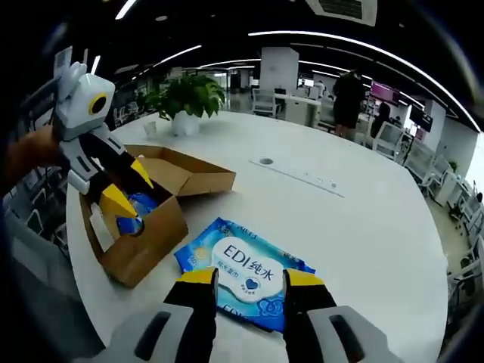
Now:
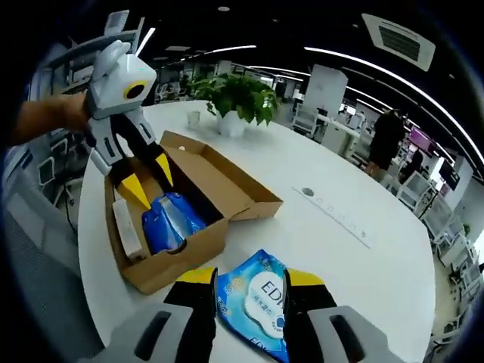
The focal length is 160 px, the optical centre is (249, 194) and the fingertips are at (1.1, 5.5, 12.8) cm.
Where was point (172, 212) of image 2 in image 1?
[138, 207]
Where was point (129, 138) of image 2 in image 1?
[100, 155]
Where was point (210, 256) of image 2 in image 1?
[176, 237]
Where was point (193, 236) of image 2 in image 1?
[147, 216]
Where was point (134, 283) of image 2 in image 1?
[116, 275]
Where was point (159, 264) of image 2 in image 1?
[127, 248]
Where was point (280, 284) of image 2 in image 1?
[243, 246]
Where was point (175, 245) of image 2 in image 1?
[137, 229]
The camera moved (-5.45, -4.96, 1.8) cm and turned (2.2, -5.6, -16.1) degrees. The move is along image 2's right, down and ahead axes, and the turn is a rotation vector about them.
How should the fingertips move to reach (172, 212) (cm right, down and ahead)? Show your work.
In image 1: (138, 207)
Lens distortion: too large to triangulate
Estimated depth ≈ 23.3 cm
Right of the camera ≈ -12.1 cm
Down from the camera ≈ 2.8 cm
Offset = (right, down, depth) − fingertips = (-12.1, 2.8, 23.3) − (1.1, 5.5, 12.8) = (-13.2, -2.7, 10.5) cm
Between the fingers? no
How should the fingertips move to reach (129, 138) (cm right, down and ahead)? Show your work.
In image 1: (100, 155)
Lens distortion: too large to triangulate
Estimated depth ≈ 15.9 cm
Right of the camera ≈ -15.8 cm
Down from the camera ≈ -7.4 cm
Offset = (right, down, depth) − fingertips = (-15.8, -7.4, 15.9) − (1.1, 5.5, 12.8) = (-16.9, -12.9, 3.1) cm
Between the fingers? no
